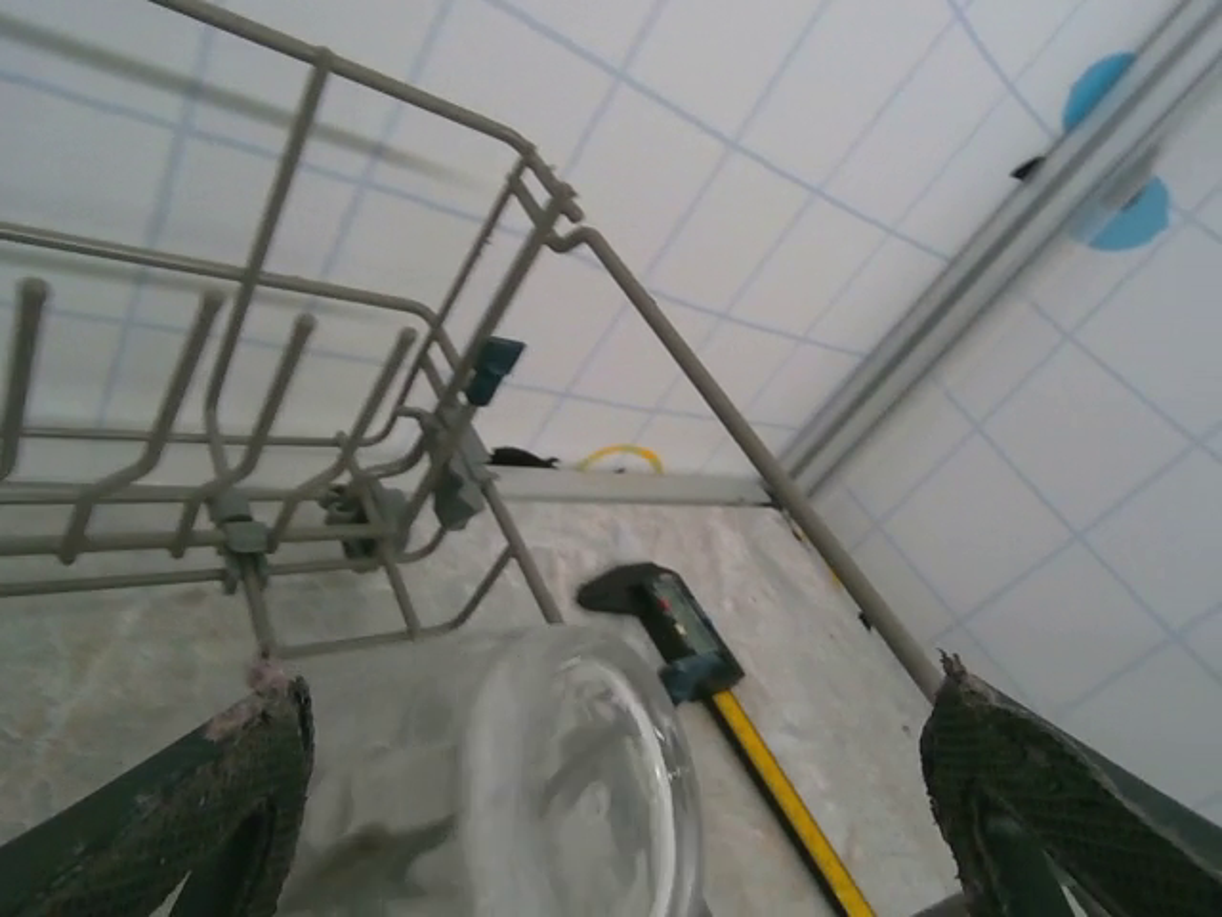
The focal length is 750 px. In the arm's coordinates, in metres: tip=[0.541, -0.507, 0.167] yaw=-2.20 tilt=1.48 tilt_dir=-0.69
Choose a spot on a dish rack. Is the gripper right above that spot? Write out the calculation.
Dish rack: pixel (371, 516)
Spot straight below the gripper: (530, 811)
Error right in the image ≈ -0.029 m
Error up in the image ≈ 0.149 m
Image right, in the arm's axes = (cos(yaw), sin(yaw)) = (cos(-2.20), sin(-2.20)) = (-0.589, -0.808)
Image up, in the arm's axes = (-sin(yaw), cos(yaw)) = (0.808, -0.589)
Move = error right * image right + error up * image up = -0.029 * (-0.589, -0.808) + 0.149 * (0.808, -0.589) = (0.137, -0.064) m
New position = tip + move = (0.541, -0.507) + (0.137, -0.064) = (0.678, -0.571) m
Length of the move = sqrt(0.137^2 + (-0.064)^2) = 0.151 m
Lined up (within 0.02 m)? 0.151 >= 0.02, so no
